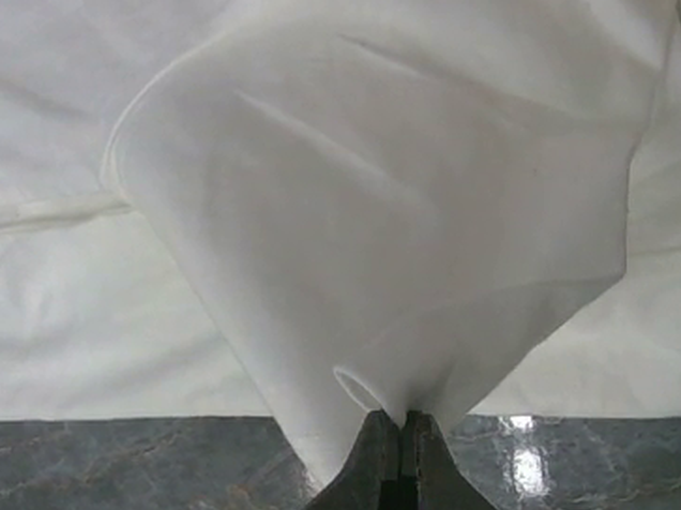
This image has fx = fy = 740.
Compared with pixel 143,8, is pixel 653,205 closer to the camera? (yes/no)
Yes
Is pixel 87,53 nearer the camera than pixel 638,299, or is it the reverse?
Pixel 638,299
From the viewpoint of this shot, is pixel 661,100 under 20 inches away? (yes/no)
Yes
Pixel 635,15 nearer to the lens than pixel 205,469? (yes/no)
Yes
